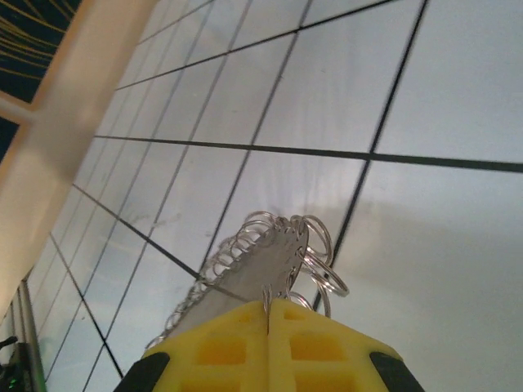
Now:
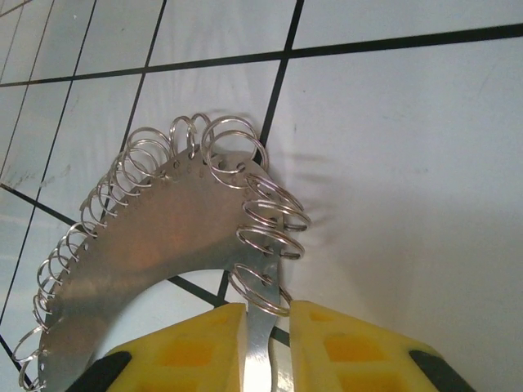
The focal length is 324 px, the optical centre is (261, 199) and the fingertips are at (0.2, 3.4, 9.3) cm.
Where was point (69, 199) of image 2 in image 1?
[178, 242]
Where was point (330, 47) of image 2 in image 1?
[408, 157]
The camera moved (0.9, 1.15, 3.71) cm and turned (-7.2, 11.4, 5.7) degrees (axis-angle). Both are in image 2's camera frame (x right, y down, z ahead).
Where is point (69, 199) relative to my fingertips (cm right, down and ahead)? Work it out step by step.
Same point in image 1: (178, 242)
Lens distortion: small
Corrected for the turn = (178, 242) rotated by (7.2, -11.4, -5.7) degrees = (109, 214)
Parallax in x = 109 - 69 = 40 px
Pixels from centre = 109 - 261 = -152 px
Depth = (focal length * move right - pixels from centre * move ahead) / parallax = (324 * 0.9 - (-152) * 3.71) / 40 = (291.6 - (-563.92)) / 40 = 855.52 / 40 = 21.4 cm
Right of the camera = (x - centre x) * depth / focal length = (69 - 261) * 21.4 / 324 = -12.7 cm
Down from the camera = (y - centre y) * depth / focal length = (199 - 199) * 21.4 / 324 = 0.0 cm
Offset = (right, down, depth) - fingertips = (-12.7, 0.0, 21.4) - (0.2, 3.4, 9.3) = (-12.9, -3.4, 12.1) cm
Would the fingertips close on that exact spot? no
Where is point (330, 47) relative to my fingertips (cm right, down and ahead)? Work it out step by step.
Same point in image 1: (408, 157)
Lens distortion: small
Corrected for the turn = (408, 157) rotated by (7.2, -11.4, -5.7) degrees = (332, 108)
Parallax in y = 108 - 47 = 61 px
Pixels from centre = 108 - 199 = -91 px
Depth = (focal length * move down - pixels from centre * move ahead) / parallax = (324 * 1.15 - (-91) * 3.71) / 61 = (372.6 - (-337.61)) / 61 = 710.21 / 61 = 11.6 cm
Right of the camera = (x - centre x) * depth / focal length = (330 - 261) * 11.6 / 324 = 2.5 cm
Down from the camera = (y - centre y) * depth / focal length = (47 - 199) * 11.6 / 324 = -5.4 cm
Offset = (right, down, depth) - fingertips = (2.5, -5.4, 11.6) - (0.2, 3.4, 9.3) = (2.3, -8.8, 2.3) cm
Would the fingertips close on that exact spot? no
